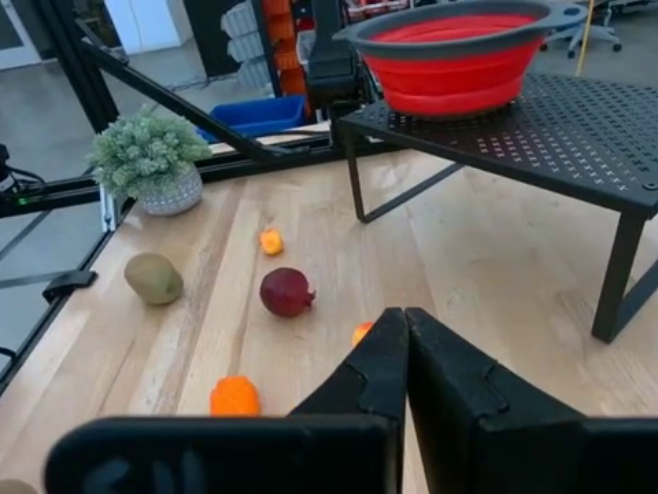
- Does the camera see the spot at pixel x=587, y=365 from a shorter distance than the spot at pixel x=333, y=41?
- Yes.
- So how far is the spot at pixel x=333, y=41 from the spot at pixel x=332, y=220?
- Straight line: 26.7 cm.
- what is distance of the spot at pixel x=332, y=220 to the camera
- I'd say 58.6 cm.
- Based on this photo, what's the distance between the spot at pixel x=343, y=190 and the spot at pixel x=654, y=168?
- Estimated: 41.1 cm.
